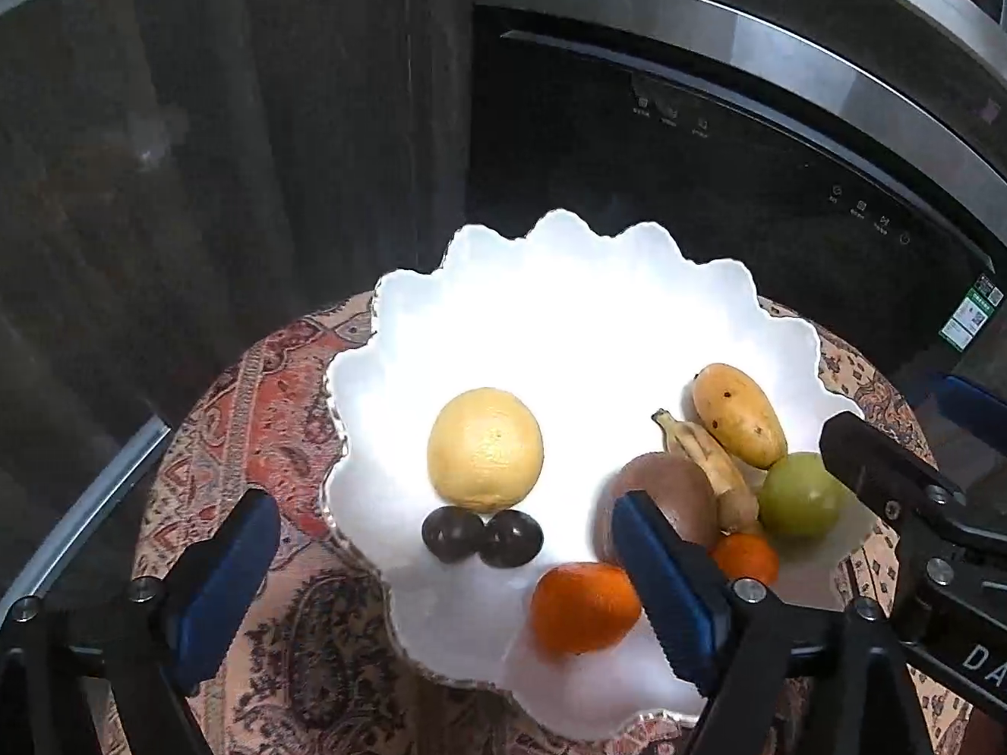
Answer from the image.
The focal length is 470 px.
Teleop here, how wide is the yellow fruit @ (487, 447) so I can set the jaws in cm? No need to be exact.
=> 5 cm
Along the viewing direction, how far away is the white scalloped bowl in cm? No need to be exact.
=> 28 cm
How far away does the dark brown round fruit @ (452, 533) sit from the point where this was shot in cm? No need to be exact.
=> 20 cm
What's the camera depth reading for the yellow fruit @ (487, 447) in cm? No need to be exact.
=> 20 cm
